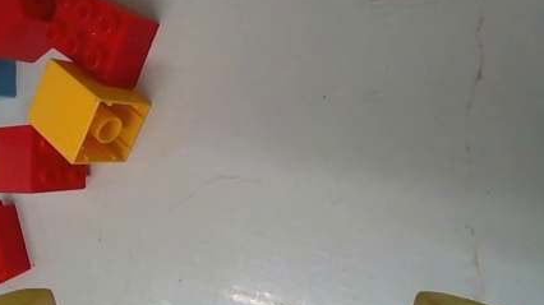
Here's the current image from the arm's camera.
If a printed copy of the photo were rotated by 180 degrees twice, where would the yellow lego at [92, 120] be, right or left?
left
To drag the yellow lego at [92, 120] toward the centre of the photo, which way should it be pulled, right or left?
right
